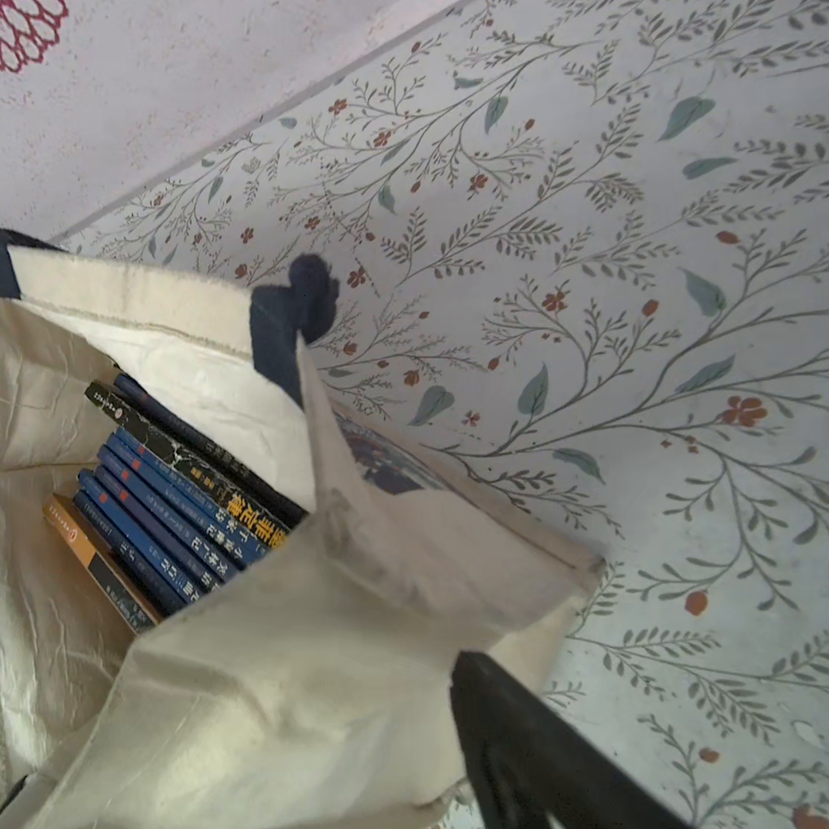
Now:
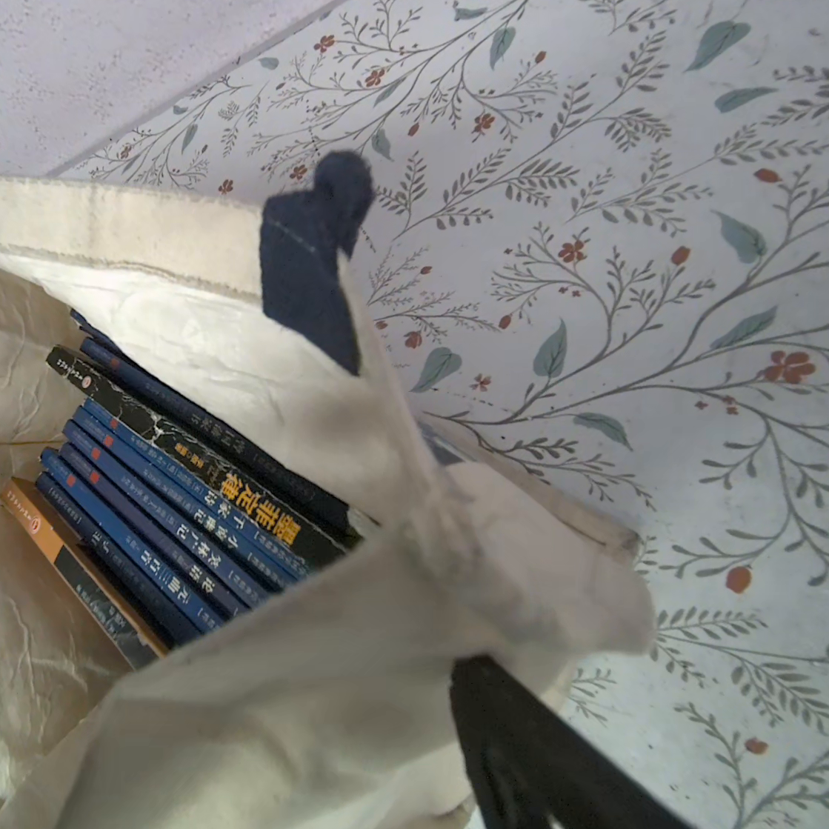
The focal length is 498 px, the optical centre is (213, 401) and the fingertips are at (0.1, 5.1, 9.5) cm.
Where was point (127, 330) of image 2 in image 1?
[152, 377]
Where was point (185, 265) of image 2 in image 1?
[196, 329]
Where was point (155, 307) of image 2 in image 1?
[174, 359]
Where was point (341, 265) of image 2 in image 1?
[298, 345]
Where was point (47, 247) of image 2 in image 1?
[90, 309]
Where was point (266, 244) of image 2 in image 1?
[253, 320]
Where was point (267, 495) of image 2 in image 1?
[265, 513]
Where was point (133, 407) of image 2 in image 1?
[157, 436]
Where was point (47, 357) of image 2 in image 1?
[86, 390]
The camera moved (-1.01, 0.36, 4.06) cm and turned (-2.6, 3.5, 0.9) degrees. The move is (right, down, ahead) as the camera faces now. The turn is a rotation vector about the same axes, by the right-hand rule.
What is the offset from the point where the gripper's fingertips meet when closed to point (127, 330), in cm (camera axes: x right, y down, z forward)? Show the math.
Same point in image 1: (152, 377)
Lens distortion: small, but non-square pixels can throw off triangulation
Depth by eye ≈ 18.5 cm
Right of the camera ≈ -3.2 cm
Down from the camera ≈ -2.4 cm
Offset = (right, down, depth) − fingertips = (-3.2, -2.4, 18.5) − (0.1, 5.1, 9.5) = (-3.3, -7.5, 9.0) cm
Between the fingers? no
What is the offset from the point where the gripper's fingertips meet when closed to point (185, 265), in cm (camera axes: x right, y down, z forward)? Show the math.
Same point in image 1: (196, 329)
Lens distortion: small
Without the rotation = (196, 329) rotated by (2.6, -3.5, -0.9) degrees = (164, 306)
Disparity in y = 306 − 265 = 41 px
Pixels from centre = 306 − 401 = -95 px
Depth = (focal length × move down − pixels from centre × move ahead) ÷ disparity = (498 × 0.36 − (-95) × 4.06) ÷ 41 = (179.28 − (-385.7)) ÷ 41 = 564.98 ÷ 41 = 13.8 cm
Right of the camera ≈ -0.8 cm
Down from the camera ≈ -3.5 cm
Offset = (right, down, depth) − fingertips = (-0.8, -3.5, 13.8) − (0.1, 5.1, 9.5) = (-0.9, -8.6, 4.3) cm
Between the fingers? no
